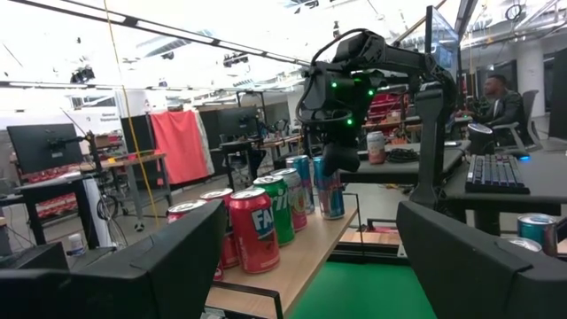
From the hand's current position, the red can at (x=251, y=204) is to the left.
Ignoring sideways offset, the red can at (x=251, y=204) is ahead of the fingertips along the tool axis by 28.1 cm.
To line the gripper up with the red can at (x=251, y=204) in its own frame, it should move 6.3 cm left and 14.8 cm down.
